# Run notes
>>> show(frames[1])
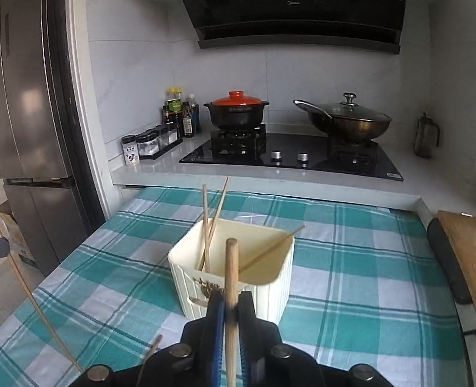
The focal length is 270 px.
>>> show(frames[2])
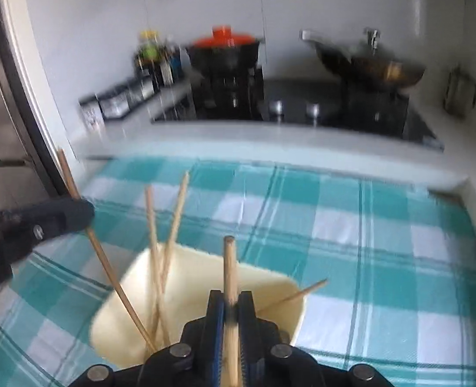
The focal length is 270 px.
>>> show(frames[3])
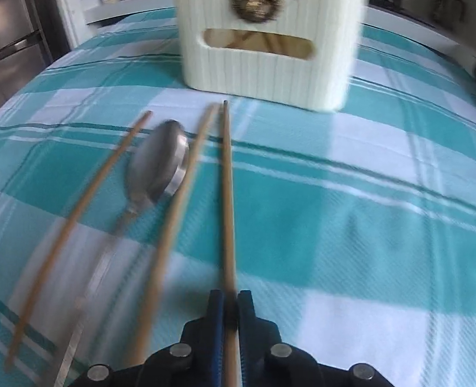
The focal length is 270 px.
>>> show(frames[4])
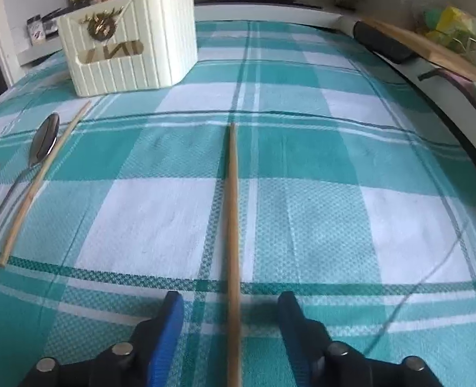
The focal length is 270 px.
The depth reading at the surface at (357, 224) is 0.16 m.
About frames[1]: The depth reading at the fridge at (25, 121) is 0.88 m.
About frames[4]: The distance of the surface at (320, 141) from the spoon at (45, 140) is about 0.26 m.
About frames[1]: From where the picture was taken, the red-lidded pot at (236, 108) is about 0.94 m away.
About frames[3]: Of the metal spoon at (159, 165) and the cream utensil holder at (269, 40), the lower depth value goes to the metal spoon.
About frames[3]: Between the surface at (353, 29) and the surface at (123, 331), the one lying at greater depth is the surface at (353, 29).
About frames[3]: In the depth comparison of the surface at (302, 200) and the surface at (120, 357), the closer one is the surface at (120, 357).
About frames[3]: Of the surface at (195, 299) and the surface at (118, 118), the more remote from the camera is the surface at (118, 118).
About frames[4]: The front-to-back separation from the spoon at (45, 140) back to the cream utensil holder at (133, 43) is 0.04 m.
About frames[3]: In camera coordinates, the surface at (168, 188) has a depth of 0.16 m.
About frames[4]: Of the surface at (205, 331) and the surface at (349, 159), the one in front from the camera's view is the surface at (205, 331).
